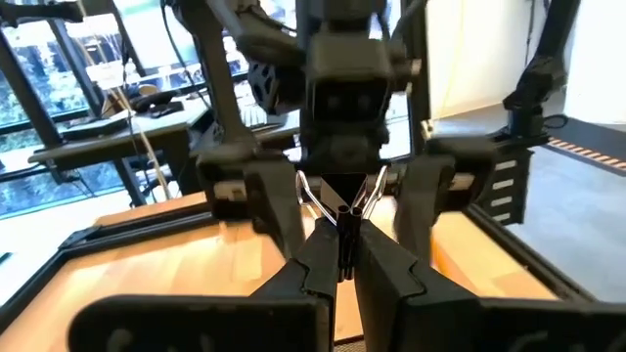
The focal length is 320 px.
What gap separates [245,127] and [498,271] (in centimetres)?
43.9

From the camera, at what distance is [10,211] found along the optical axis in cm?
332.0

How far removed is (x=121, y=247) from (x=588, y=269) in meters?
1.616

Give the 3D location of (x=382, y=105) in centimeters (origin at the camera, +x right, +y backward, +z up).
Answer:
(4.2, -19.8, 4.7)

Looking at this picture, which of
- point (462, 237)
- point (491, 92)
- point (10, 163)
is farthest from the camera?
point (491, 92)

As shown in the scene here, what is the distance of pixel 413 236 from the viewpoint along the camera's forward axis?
0.569 ft

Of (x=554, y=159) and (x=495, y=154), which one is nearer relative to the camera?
(x=495, y=154)

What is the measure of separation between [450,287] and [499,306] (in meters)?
0.028

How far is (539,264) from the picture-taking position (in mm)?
380

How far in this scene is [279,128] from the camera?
3.005 ft

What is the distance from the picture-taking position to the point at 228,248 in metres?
0.551

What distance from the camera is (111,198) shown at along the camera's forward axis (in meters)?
3.092

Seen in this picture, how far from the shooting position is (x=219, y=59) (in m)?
0.490

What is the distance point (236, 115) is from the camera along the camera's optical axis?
0.540 meters

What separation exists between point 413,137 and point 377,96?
46.3cm

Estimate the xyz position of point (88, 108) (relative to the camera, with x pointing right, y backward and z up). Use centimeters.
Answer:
(-215.4, -296.9, 67.7)

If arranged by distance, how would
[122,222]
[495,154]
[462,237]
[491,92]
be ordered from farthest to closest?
[491,92] → [122,222] → [462,237] → [495,154]

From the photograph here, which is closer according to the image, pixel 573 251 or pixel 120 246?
pixel 120 246

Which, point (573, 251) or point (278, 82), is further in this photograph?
point (573, 251)

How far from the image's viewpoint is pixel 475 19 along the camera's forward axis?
2746mm

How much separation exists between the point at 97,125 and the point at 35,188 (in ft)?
10.806

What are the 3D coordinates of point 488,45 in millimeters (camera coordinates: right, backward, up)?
(1572, -2852, 1218)

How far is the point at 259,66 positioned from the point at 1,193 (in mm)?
4331
